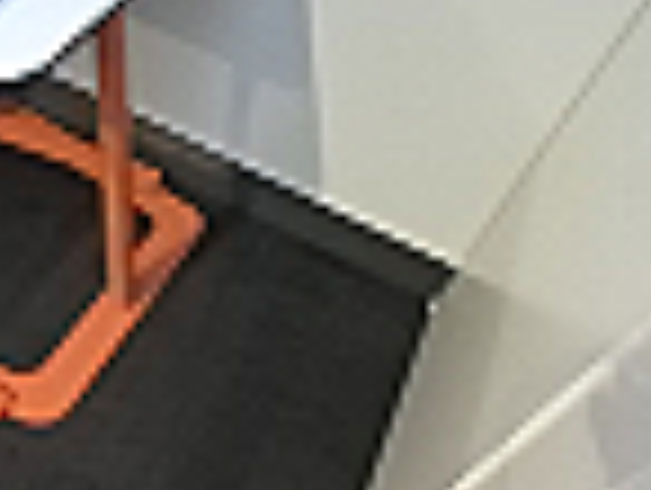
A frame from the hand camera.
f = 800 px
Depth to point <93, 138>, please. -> 1374 millimetres
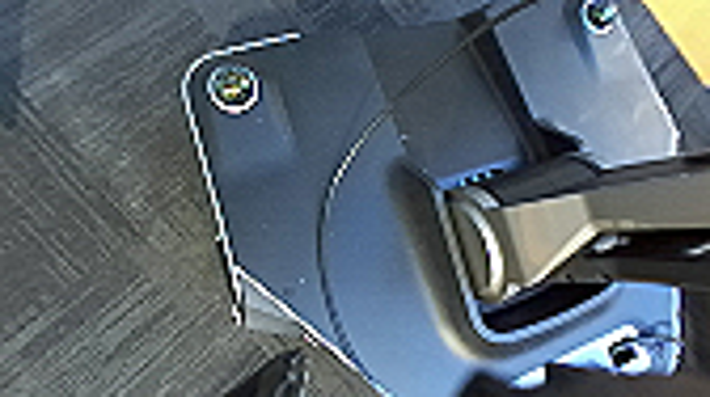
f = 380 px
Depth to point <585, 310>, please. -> 436 millimetres
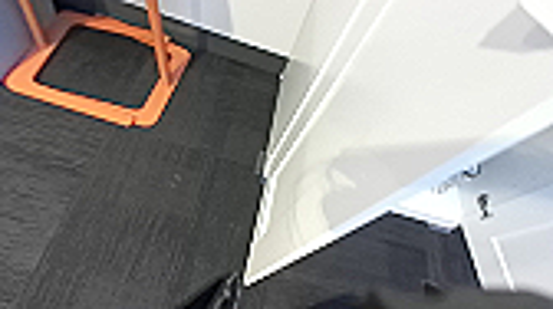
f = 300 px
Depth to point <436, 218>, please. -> 1129 millimetres
